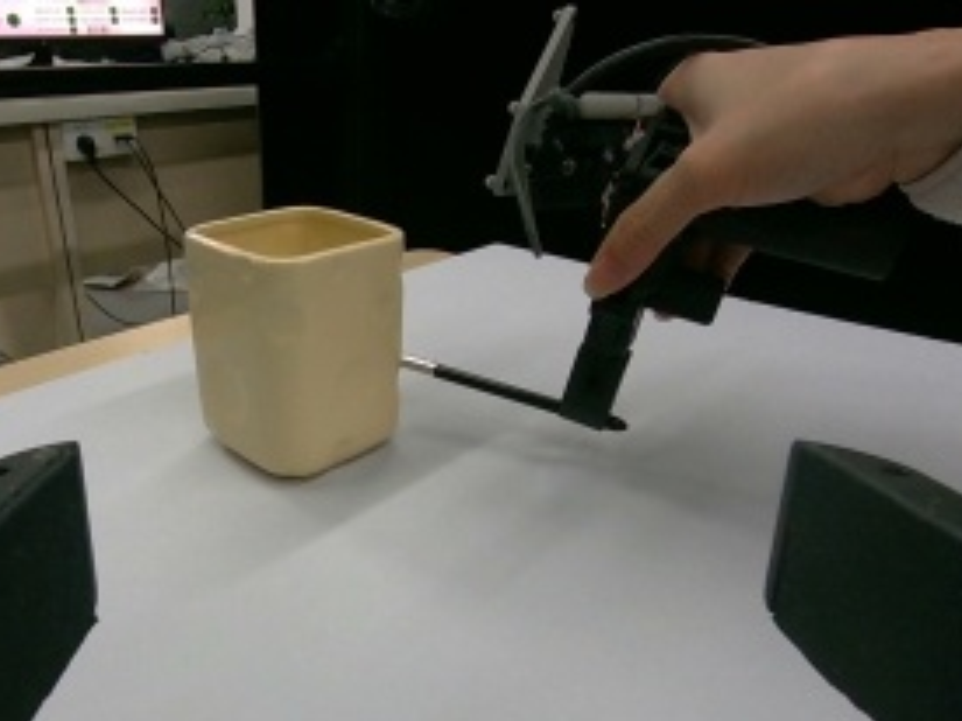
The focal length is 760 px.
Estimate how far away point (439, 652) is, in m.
0.272
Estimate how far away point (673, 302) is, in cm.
32.5
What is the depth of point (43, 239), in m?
1.607
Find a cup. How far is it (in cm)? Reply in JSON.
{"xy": [295, 267], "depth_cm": 31.4}
